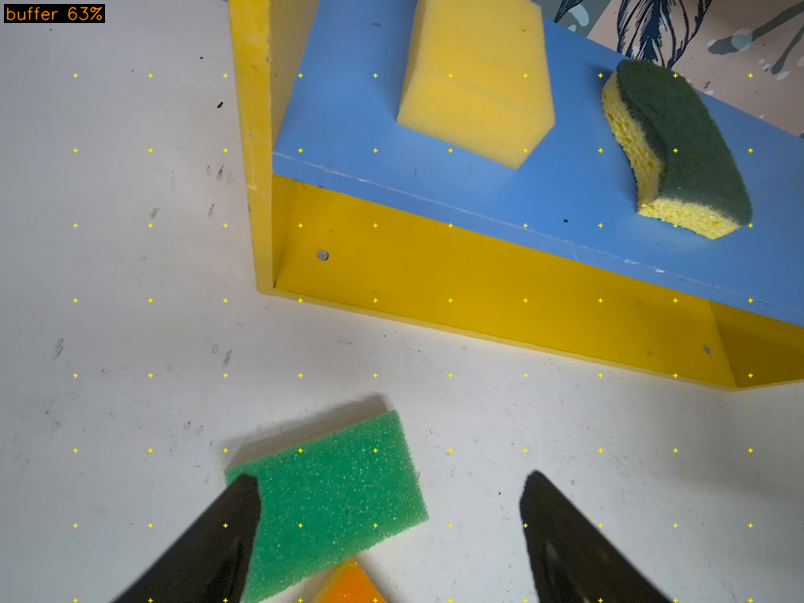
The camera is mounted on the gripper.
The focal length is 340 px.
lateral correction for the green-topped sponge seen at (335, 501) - Left.
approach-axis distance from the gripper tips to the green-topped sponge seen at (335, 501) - 7.5 cm.
